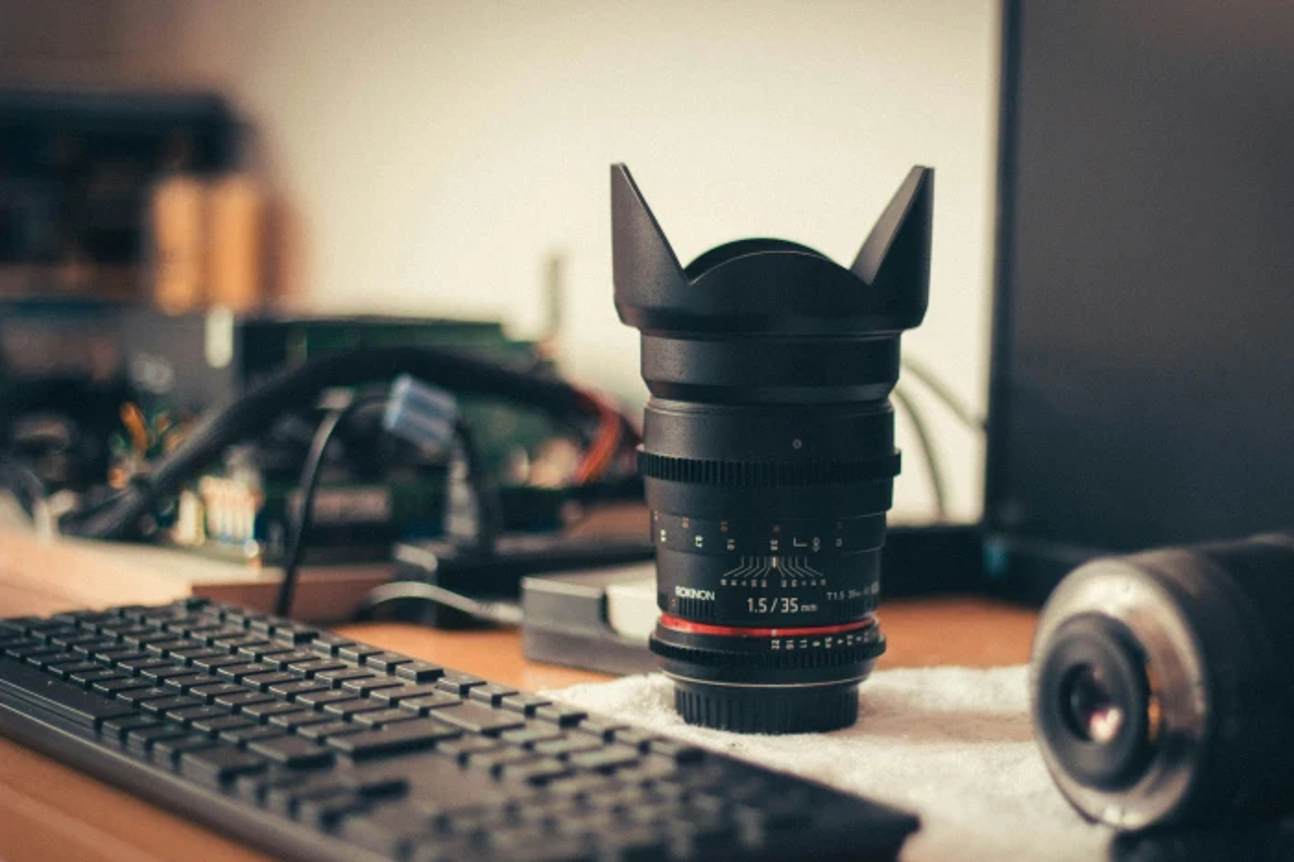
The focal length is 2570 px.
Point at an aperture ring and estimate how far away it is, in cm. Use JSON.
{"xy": [766, 471], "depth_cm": 79.7}
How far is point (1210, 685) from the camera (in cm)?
66.5
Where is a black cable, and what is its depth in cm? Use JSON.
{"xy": [301, 395], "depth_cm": 108.3}
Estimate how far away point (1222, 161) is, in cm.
94.9
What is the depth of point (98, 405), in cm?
140.4
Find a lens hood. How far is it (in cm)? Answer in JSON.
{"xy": [772, 275], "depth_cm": 77.9}
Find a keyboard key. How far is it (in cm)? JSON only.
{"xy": [392, 739], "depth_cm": 71.9}
